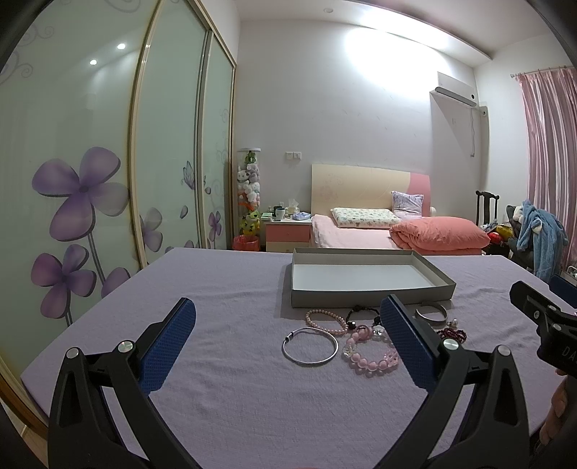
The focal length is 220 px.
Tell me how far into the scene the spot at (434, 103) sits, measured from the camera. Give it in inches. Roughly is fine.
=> 80in.
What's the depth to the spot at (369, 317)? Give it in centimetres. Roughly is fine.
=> 32cm.
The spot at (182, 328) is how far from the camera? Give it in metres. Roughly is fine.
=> 0.09m.
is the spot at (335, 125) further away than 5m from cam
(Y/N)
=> N.
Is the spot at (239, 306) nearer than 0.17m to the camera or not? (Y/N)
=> N.
